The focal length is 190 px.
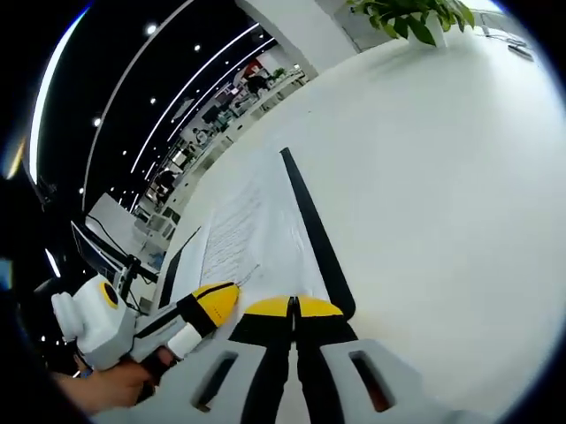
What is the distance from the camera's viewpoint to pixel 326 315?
3.32 inches

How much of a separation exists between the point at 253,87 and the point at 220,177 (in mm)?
4051

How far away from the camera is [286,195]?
0.752 ft

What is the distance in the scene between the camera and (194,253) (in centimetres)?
34.9

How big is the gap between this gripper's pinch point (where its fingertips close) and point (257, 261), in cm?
7.1

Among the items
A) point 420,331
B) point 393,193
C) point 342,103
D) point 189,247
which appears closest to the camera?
point 420,331

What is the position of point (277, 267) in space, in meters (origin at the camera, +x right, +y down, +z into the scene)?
(-0.012, 0.045, 0.160)

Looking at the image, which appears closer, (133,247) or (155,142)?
(133,247)

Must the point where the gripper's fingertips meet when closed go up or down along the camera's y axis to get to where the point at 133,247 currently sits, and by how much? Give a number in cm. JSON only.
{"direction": "down", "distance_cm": 62.1}

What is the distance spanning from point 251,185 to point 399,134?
0.833 ft

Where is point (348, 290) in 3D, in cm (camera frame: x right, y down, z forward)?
(4.1, 5.1, 11.8)

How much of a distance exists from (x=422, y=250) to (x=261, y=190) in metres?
0.239

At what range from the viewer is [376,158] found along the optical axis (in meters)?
0.175

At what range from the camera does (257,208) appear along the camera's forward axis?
25.8 centimetres

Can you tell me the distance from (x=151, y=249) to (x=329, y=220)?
409.8cm

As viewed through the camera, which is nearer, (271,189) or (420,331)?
(420,331)

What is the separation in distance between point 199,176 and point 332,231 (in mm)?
2736

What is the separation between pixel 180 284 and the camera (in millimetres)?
321

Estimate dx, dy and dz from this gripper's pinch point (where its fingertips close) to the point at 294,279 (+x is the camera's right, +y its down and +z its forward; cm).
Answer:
(0.0, -1.2, 1.5)

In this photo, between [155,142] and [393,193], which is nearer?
[393,193]

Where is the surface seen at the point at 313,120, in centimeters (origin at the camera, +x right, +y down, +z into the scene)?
(4.9, -20.3, 35.8)

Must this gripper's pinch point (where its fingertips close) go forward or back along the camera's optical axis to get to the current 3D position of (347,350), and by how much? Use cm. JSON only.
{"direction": "back", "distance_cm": 7.1}

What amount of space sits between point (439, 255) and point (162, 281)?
651mm

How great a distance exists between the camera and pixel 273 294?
144mm

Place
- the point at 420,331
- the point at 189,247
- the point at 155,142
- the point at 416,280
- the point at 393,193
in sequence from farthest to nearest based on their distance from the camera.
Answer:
the point at 155,142
the point at 189,247
the point at 393,193
the point at 416,280
the point at 420,331

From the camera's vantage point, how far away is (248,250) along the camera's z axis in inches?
8.21

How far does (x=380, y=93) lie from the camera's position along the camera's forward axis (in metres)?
0.253
